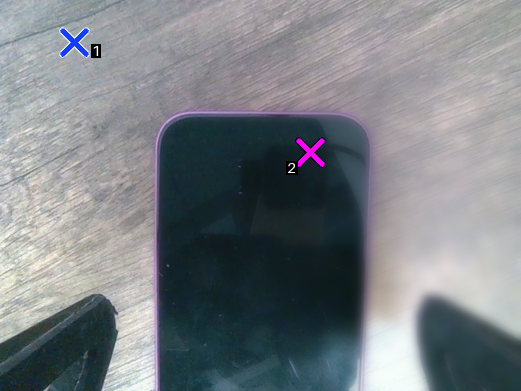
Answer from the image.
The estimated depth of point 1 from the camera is 4.7 in.
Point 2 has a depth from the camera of 4.3 in.
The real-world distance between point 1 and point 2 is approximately 3.7 in.
